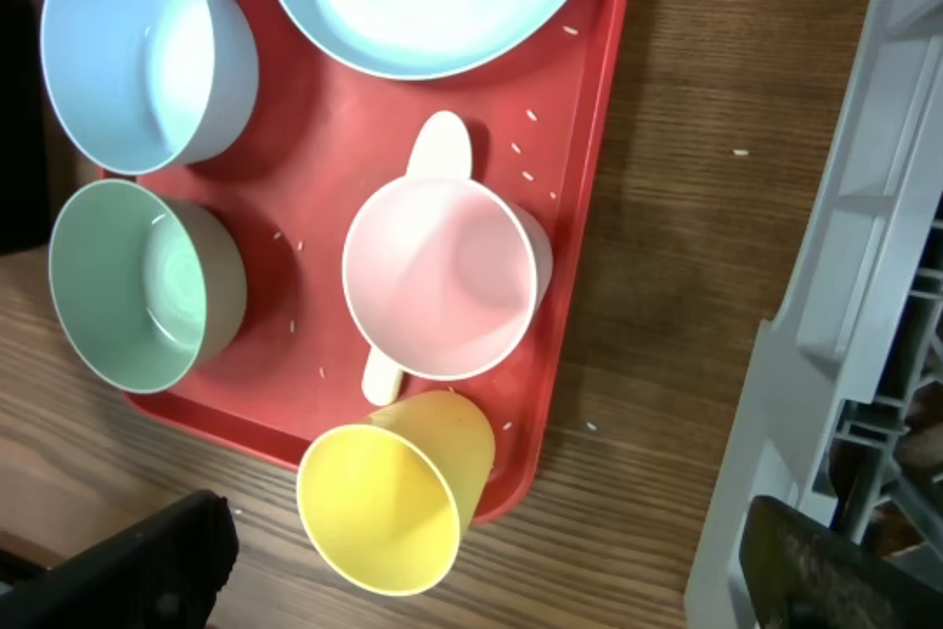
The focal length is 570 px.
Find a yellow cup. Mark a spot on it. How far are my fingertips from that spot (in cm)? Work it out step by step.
Where the fingertips would meet: at (480, 521), depth ~ 9.5 cm
Yellow cup: at (392, 474), depth ~ 29.2 cm
Forward = object depth - fingertip depth = 29.2 - 9.5 = 19.7 cm
Right of the fingertips ~ -4.6 cm
Down from the fingertips ~ 4.8 cm
Distance = sqrt(forward**2 + right**2 + down**2) = sqrt(19.7**2 + (-4.6)**2 + 4.8**2) = 20.8 cm
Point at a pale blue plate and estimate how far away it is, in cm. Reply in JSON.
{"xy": [407, 41], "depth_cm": 27.6}
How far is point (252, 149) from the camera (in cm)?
32.1
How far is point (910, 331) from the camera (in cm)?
22.1
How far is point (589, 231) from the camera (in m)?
0.270
